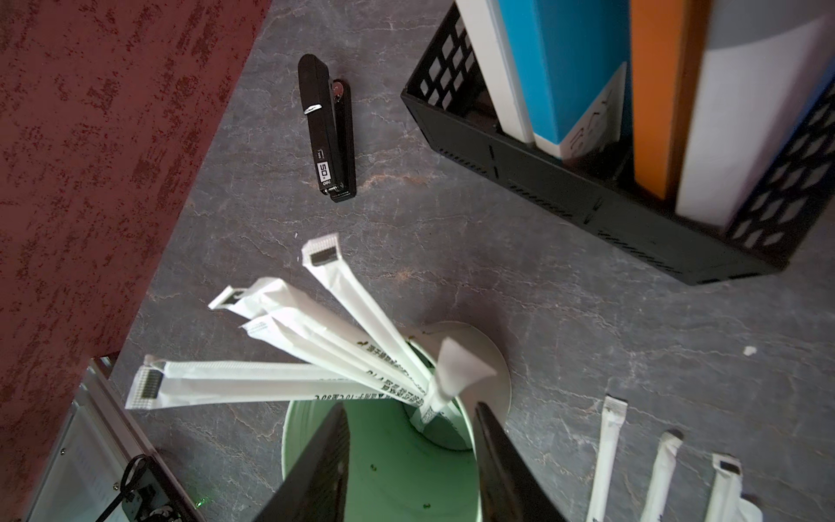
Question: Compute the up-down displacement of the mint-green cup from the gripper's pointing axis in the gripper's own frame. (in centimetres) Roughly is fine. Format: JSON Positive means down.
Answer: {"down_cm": 14}

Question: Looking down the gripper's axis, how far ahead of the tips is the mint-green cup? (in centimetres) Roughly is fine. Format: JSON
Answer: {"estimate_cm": 6}

